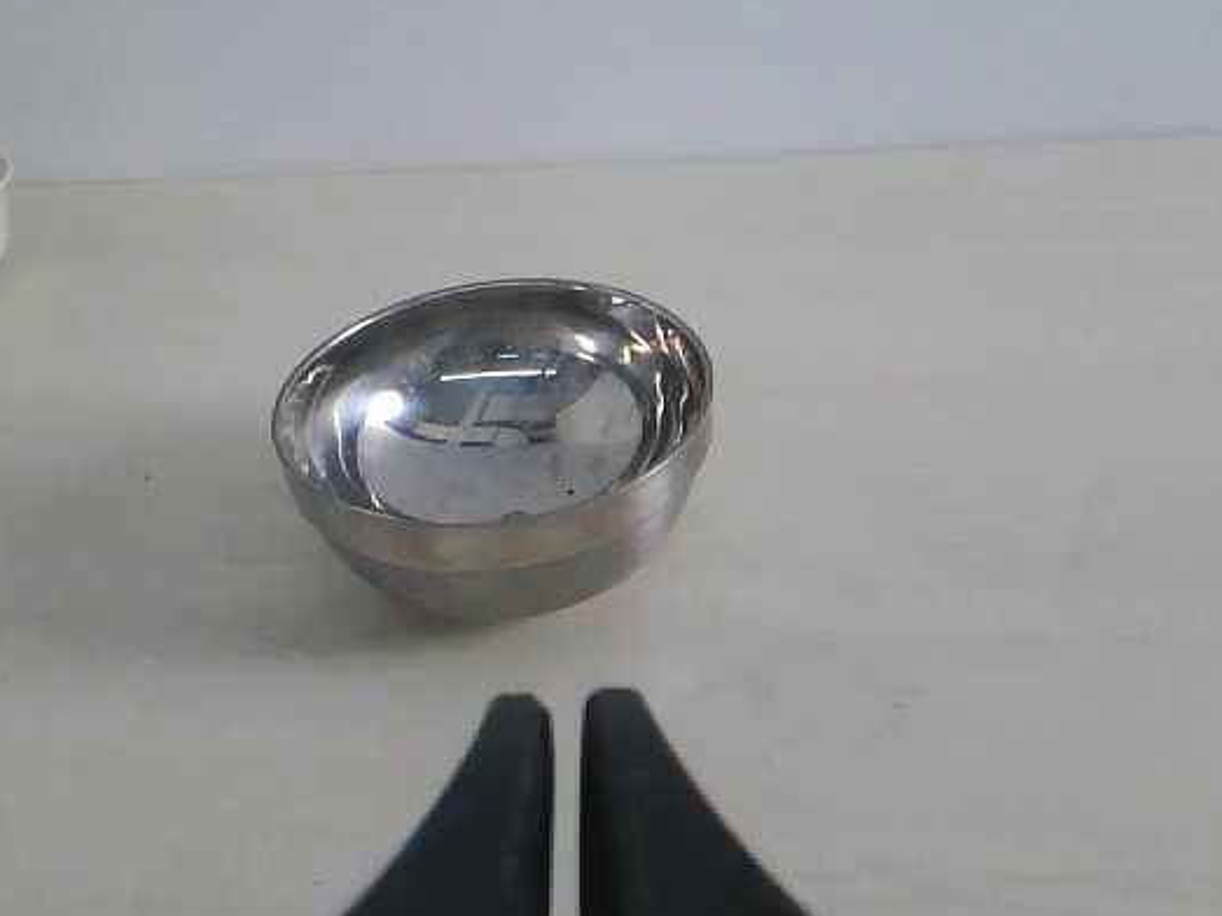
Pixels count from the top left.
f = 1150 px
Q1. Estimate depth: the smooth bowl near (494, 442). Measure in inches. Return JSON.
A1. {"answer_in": 15.6}

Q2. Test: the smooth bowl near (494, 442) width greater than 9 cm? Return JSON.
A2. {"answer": true}

